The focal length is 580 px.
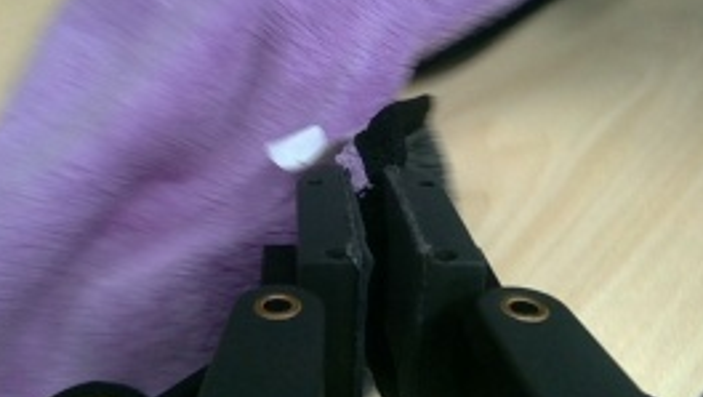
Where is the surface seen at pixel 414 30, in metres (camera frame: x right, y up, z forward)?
(0.022, 0.059, 0.202)

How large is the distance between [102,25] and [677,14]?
0.275 meters

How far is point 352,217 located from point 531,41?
205 millimetres

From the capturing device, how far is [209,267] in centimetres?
14.3

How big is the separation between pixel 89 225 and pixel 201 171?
0.037 meters

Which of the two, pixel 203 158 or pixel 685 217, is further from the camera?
pixel 685 217

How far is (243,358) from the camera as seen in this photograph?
0.062 m

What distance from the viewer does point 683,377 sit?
0.622 ft

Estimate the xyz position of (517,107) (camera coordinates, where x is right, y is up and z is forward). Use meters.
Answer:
(0.067, 0.037, 0.237)

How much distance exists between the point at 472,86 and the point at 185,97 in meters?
0.129

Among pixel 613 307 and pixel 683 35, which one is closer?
pixel 613 307

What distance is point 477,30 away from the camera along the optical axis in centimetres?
23.1

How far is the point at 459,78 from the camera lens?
0.785 feet

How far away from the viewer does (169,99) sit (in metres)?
0.150

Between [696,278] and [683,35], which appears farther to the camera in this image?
[683,35]

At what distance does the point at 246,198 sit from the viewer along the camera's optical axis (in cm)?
15.9

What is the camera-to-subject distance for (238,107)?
16.6cm

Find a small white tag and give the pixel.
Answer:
[296, 147]
